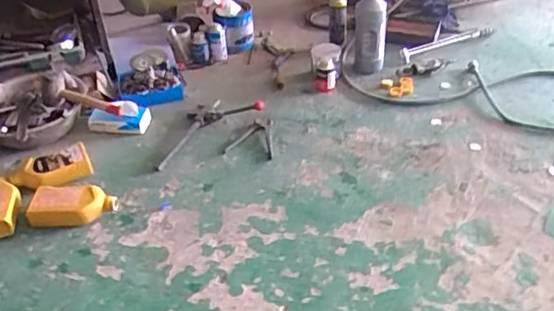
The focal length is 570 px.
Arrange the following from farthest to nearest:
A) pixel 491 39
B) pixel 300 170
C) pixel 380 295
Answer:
1. pixel 491 39
2. pixel 300 170
3. pixel 380 295

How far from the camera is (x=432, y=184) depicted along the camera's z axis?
157.7 centimetres

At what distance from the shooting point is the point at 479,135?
5.639 ft

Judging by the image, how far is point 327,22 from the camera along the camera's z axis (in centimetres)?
231.1

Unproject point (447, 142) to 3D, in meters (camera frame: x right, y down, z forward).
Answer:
(0.514, -0.039, 1.709)

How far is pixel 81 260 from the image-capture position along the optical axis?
1410mm

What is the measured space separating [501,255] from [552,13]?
4.563 feet

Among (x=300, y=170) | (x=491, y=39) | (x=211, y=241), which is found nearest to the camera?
(x=211, y=241)

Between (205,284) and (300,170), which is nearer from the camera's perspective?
(205,284)

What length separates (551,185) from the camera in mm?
1562

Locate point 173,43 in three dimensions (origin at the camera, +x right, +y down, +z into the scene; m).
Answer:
(-0.403, -0.439, 2.218)

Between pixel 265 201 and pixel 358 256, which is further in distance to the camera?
pixel 265 201

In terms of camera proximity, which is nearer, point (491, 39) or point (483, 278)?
point (483, 278)

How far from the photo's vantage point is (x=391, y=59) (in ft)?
6.942

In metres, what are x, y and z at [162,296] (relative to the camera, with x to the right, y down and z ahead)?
(-0.264, 0.326, 1.312)

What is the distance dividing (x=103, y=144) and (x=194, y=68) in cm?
58.9

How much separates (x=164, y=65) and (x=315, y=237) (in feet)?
3.110

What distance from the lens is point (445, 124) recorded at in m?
1.780

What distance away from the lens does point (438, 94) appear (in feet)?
6.499

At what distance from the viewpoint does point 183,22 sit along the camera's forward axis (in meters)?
2.230

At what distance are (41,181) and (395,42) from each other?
141.4cm

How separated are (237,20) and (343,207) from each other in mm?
991

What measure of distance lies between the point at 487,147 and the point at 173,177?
0.924m
